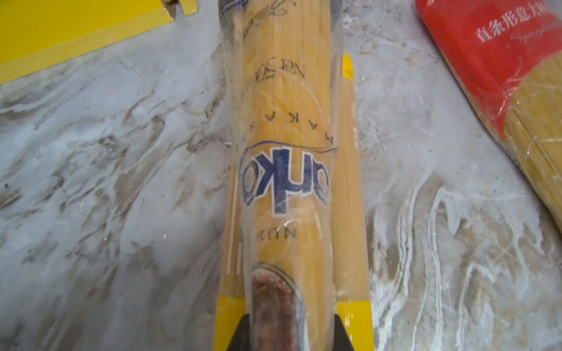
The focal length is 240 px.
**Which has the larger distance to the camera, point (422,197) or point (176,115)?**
Point (176,115)

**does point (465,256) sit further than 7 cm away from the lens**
Yes

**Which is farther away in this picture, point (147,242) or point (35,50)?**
Point (35,50)

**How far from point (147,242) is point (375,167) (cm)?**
About 15.9 cm

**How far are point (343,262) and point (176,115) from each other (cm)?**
About 15.3 cm

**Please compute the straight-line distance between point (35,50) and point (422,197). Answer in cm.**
About 29.9 cm

